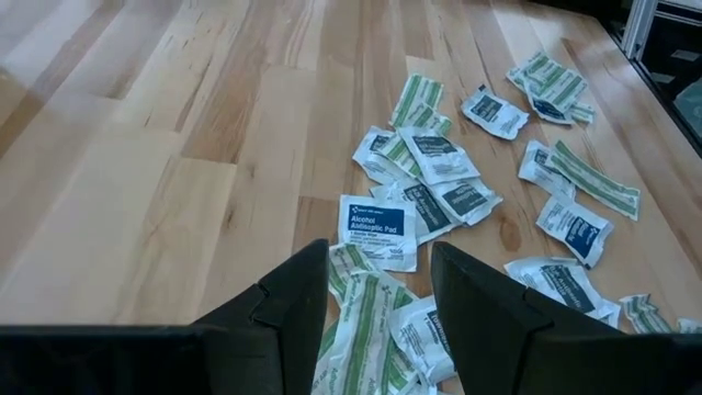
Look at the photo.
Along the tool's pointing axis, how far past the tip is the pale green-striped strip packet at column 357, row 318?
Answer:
Approximately 61 millimetres.
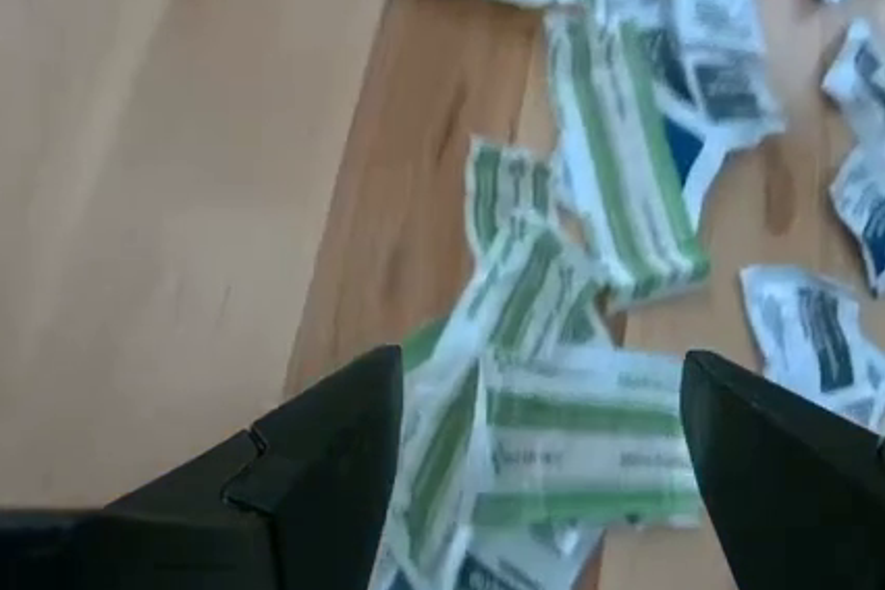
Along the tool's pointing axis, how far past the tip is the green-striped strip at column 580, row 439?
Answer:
Approximately 44 millimetres.
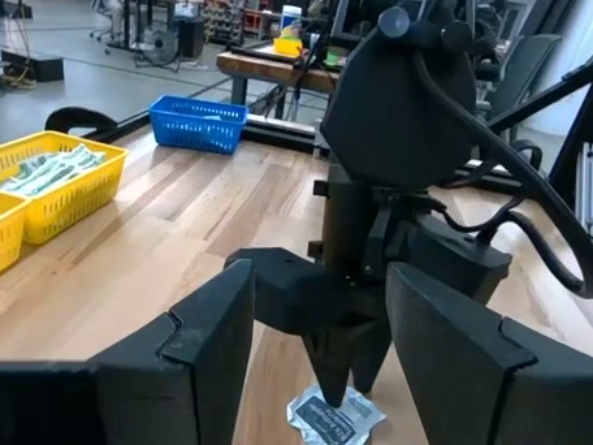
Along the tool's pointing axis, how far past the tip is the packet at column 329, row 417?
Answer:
Approximately 116 millimetres.
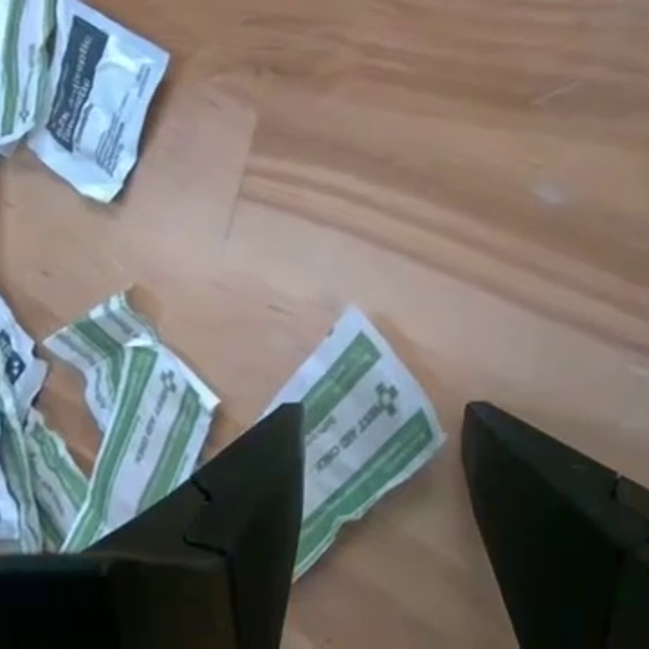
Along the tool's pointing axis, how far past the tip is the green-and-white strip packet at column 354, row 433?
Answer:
Approximately 8 millimetres.
